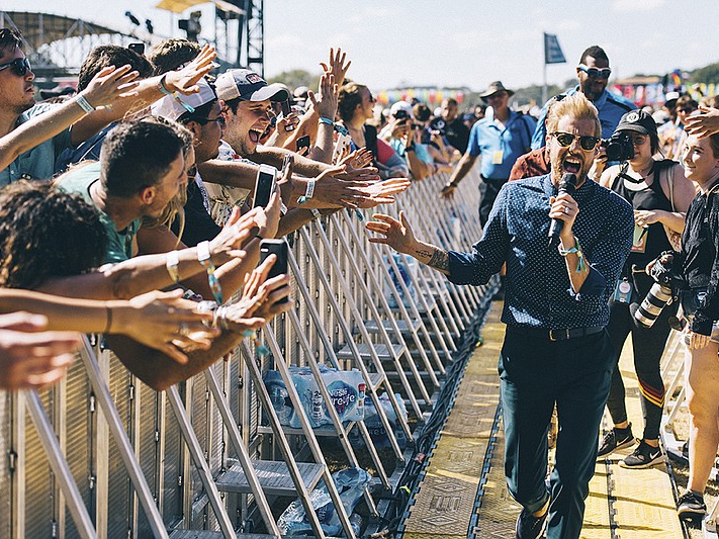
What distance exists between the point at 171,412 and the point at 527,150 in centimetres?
654

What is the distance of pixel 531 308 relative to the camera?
427cm

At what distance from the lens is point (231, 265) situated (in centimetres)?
319

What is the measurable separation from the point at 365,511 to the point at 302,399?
2.38 ft

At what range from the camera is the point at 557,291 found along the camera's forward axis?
13.8ft

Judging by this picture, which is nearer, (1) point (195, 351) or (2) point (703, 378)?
(1) point (195, 351)

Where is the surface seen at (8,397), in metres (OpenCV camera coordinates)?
(-1.04, 0.38, 2.98)

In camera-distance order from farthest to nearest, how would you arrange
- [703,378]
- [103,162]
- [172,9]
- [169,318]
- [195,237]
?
1. [172,9]
2. [703,378]
3. [195,237]
4. [103,162]
5. [169,318]

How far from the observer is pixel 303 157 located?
512 cm

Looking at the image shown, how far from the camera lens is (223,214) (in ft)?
16.1

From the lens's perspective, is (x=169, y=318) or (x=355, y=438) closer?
(x=169, y=318)

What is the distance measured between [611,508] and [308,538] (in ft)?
6.56

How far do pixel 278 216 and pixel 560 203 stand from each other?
1110mm

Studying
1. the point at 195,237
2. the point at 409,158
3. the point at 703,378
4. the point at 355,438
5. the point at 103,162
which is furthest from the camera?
the point at 409,158

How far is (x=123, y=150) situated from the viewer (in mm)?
3084

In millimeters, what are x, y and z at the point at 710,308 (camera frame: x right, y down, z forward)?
(1747, 196, 4999)

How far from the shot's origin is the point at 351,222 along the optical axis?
734cm

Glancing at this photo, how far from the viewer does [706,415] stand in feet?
17.3

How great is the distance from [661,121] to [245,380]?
13802mm

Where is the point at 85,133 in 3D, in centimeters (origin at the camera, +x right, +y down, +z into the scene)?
(-122, -60, 448)

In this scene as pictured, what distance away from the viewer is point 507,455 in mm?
4449

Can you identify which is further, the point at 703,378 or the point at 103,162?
the point at 703,378

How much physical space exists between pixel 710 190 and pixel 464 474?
225cm
